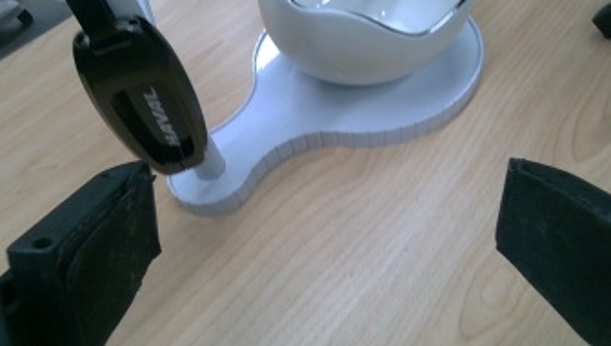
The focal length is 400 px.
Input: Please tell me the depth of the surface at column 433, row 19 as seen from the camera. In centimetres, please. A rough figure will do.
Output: 27 cm.
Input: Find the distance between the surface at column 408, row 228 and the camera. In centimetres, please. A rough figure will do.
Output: 23 cm.
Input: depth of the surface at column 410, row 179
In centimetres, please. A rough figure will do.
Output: 24 cm.
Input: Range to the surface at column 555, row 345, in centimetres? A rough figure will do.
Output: 19 cm.
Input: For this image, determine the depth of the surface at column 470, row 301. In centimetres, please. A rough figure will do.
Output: 20 cm.
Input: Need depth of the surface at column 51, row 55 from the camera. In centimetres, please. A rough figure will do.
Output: 38 cm.
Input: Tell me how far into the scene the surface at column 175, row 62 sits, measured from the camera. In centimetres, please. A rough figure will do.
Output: 16 cm.
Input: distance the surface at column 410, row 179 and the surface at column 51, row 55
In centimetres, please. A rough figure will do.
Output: 37 cm.
